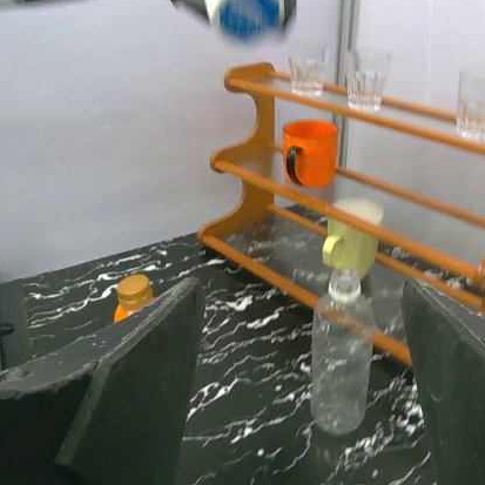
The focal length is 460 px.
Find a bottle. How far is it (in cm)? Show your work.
Location: (342, 322)
Edges: (311, 347), (372, 354)
Size in the image = √((372 - 311)² + (354 - 347)²) = 61 px
Physical size ≈ 6.4 cm
Depth = focal length · physical size / size in the image = 460 · 6.4 / 61 = 48.3 cm
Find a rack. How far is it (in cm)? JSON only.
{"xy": [254, 160], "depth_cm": 85.7}
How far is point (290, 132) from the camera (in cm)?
72.3
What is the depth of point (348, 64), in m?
0.64
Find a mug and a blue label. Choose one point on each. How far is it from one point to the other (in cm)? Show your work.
Mug: pixel (311, 140), depth ≈ 67.6 cm
Blue label: pixel (250, 13), depth ≈ 17.4 cm
Offset in the image plane ≈ 5.6 cm
Depth offset = 67.6 - 17.4 = 50.2 cm
Straight-line distance = √(offset in the image plane² + depth offset²) = √(5.6² + 50.2²) = 50.5 cm
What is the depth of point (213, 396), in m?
0.57
